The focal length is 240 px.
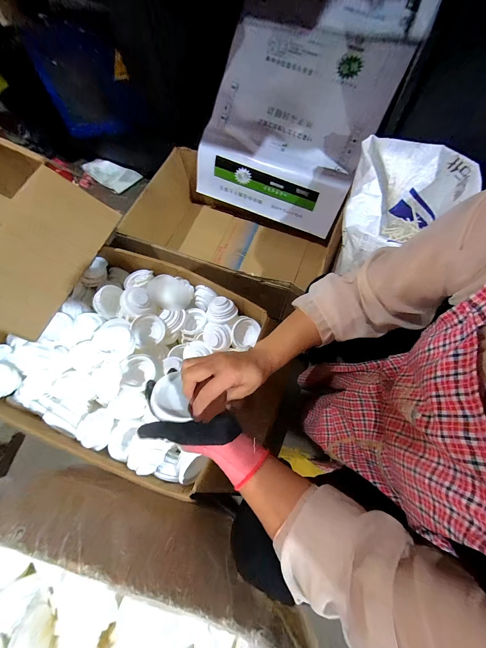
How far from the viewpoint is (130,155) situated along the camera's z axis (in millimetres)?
1265

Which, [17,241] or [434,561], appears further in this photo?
[17,241]

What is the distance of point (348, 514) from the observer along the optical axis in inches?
11.06

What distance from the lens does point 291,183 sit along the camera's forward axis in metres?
0.912

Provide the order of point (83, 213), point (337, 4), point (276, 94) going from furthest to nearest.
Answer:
point (276, 94)
point (337, 4)
point (83, 213)

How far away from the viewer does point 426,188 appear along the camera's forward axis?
711 millimetres

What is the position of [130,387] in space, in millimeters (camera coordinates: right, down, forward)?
(-251, 143, 547)

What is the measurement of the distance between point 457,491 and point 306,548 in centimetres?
16.2

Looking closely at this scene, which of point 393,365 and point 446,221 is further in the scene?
point 393,365

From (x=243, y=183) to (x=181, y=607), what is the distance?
114.7 centimetres

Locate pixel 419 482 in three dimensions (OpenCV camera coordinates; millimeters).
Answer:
(182, 163, 242)

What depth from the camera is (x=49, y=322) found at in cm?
60.1

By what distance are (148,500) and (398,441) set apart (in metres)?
0.456

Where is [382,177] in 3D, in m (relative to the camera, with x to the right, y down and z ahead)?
(0.397, -0.412, 0.699)

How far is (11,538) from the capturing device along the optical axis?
1.212ft

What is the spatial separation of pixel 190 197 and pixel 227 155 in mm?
237

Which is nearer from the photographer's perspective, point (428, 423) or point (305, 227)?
point (428, 423)

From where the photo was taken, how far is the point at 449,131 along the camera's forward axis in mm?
731

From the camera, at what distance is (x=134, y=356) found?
0.561 meters

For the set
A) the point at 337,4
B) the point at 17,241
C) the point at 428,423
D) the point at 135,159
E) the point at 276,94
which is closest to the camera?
the point at 428,423

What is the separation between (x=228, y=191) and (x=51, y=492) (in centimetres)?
106.9

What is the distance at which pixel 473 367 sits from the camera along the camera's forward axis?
0.647 ft

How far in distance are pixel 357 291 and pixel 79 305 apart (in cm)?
68.0
